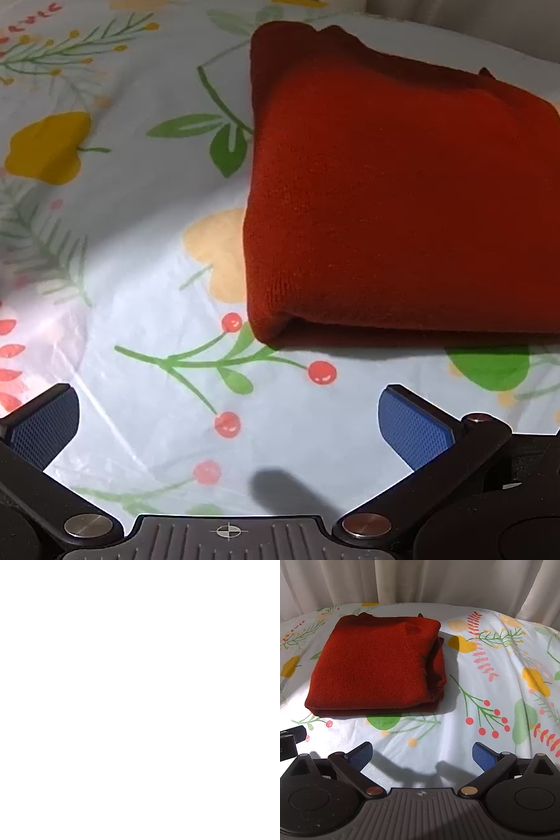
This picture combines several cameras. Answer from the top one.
Give the depth of point [546, 320] relative to the camera.
a: 13 cm b: 23 cm
=> b
Please tell me the depth of point [387, 181] as seen from the camera.
a: 13 cm b: 79 cm c: 44 cm d: 24 cm
=> d
Could you estimate how far the rust-red knitted garment near [414, 199] is from the camera?
a: 13 cm b: 24 cm c: 7 cm d: 4 cm
=> b
point [240, 142] vs point [276, 182], which is further away
a: point [276, 182] b: point [240, 142]
=> b
Is the gap between the camera and point [365, 343] smaller than 10 cm?
a: No b: Yes
=> a
